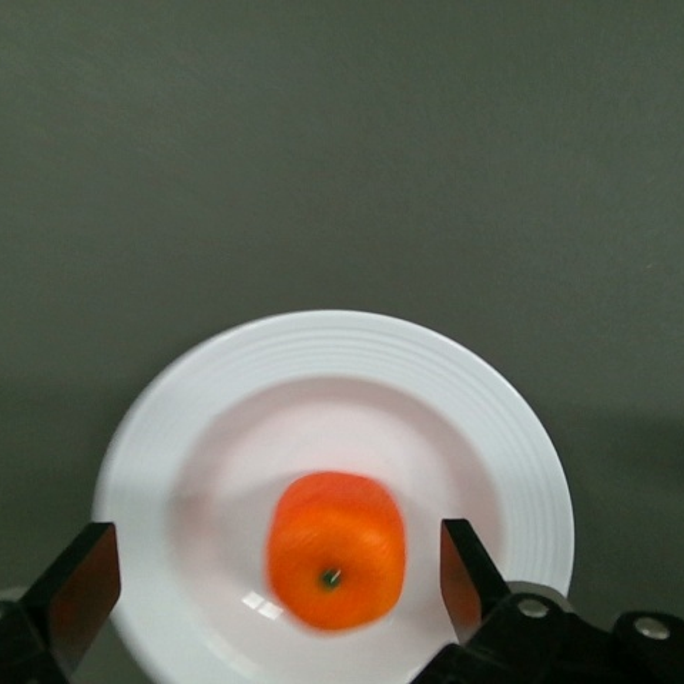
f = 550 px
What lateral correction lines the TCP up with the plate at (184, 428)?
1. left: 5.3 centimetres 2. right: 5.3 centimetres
1. left: 5.3 centimetres
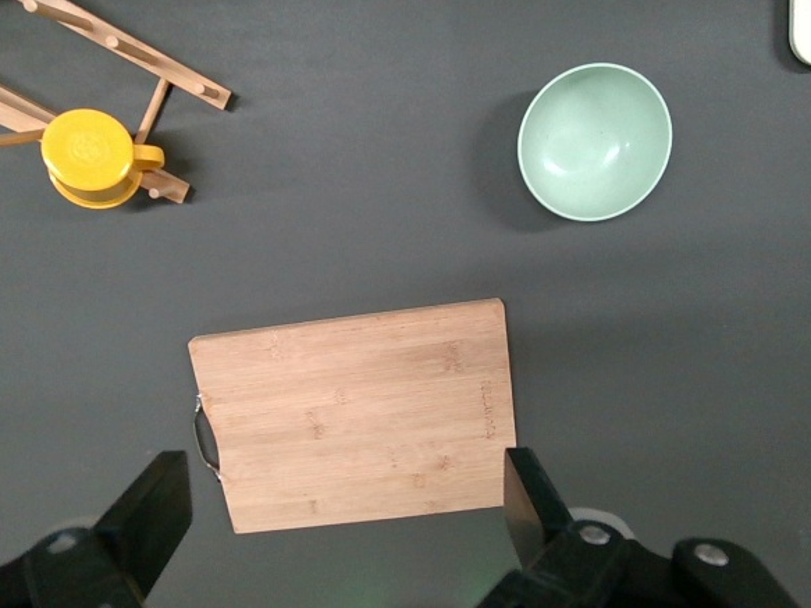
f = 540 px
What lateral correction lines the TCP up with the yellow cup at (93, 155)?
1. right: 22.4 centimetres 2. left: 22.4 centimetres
2. left: 22.4 centimetres
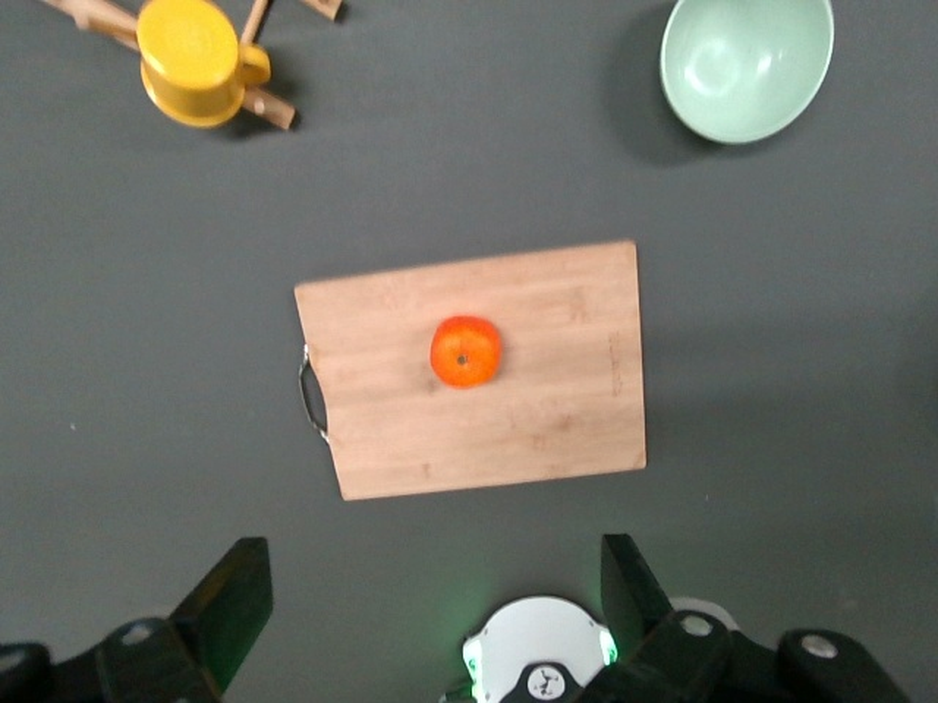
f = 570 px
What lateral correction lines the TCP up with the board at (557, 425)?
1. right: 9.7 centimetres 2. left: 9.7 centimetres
1. right: 9.7 centimetres
